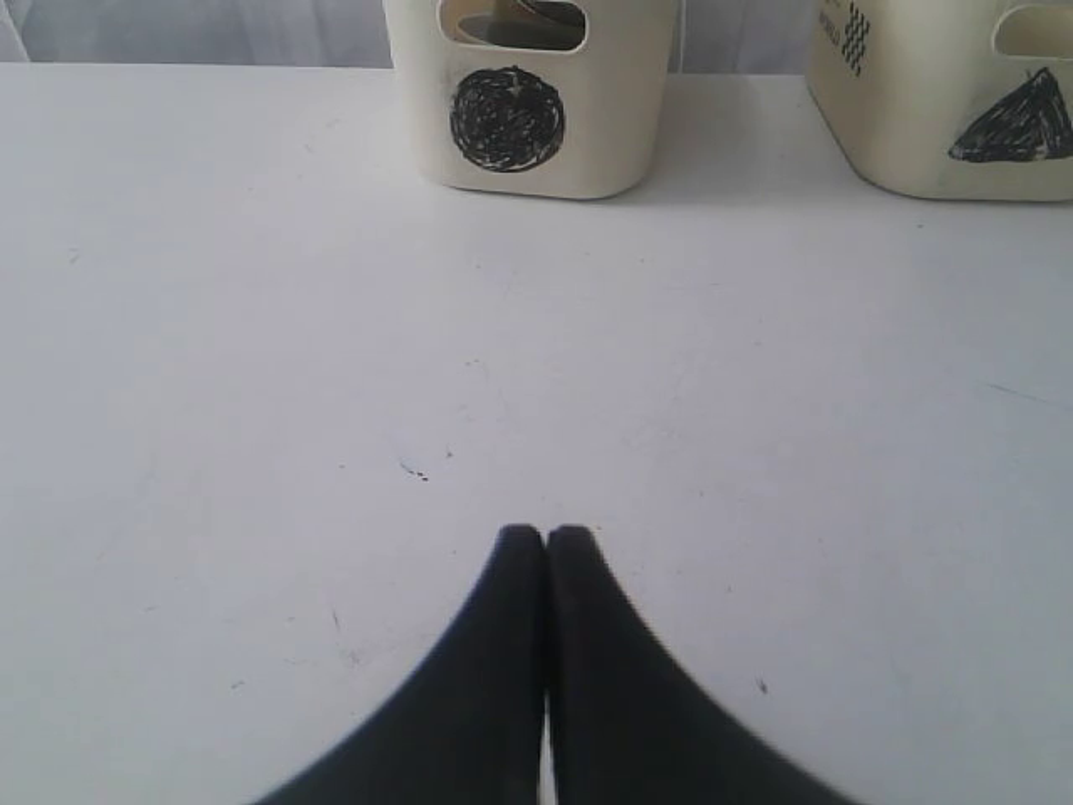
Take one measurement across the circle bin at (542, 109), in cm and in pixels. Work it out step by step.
True size ~ 14.8 cm
Edges: (404, 98), (661, 98)
Size in the image = 661 - 404 = 257 px
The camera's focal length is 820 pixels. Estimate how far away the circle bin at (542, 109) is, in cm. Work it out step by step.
Depth = focal length * true size / size in the image = 820 * 14.8 / 257 = 47.2 cm
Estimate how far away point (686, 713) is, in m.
0.07
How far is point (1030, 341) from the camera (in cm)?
40.8
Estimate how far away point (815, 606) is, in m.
0.28
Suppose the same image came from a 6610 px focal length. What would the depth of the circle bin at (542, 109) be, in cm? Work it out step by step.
Depth = focal length * true size / size in the image = 6610 * 14.8 / 257 = 380.7 cm
